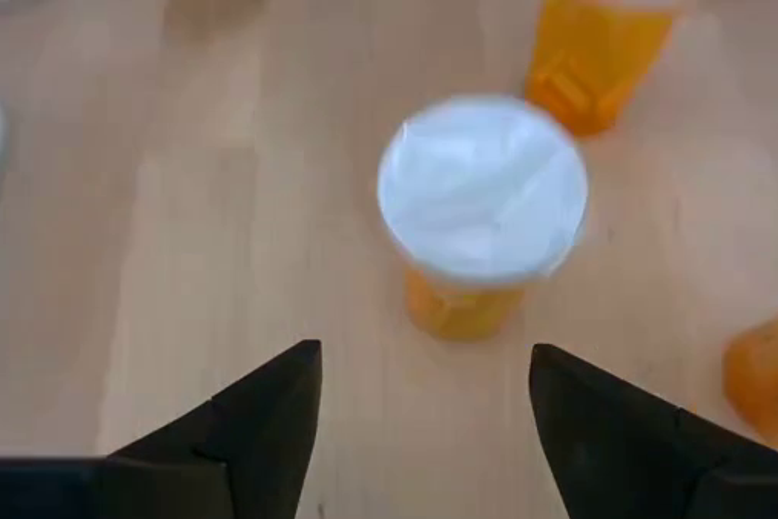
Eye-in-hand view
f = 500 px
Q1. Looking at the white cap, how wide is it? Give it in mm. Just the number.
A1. 44

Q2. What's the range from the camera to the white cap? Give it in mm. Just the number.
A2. 108

